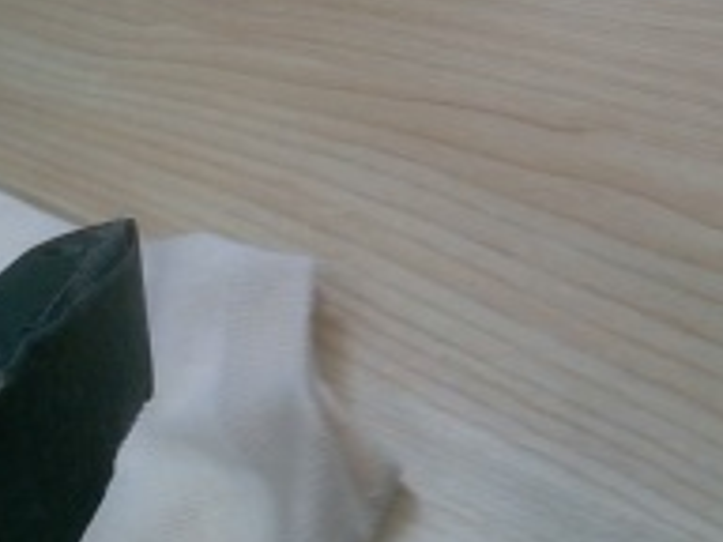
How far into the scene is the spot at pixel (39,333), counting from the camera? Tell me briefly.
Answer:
Estimated at 2.9 inches.
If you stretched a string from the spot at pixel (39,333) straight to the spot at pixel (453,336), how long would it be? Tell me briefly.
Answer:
Looks like 4.3 inches.
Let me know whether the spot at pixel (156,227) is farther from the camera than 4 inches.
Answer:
yes
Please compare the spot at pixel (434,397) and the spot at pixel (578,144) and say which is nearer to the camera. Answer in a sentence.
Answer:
The spot at pixel (434,397) sits closer.
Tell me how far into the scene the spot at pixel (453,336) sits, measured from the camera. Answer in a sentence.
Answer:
It's about 6.8 inches away.
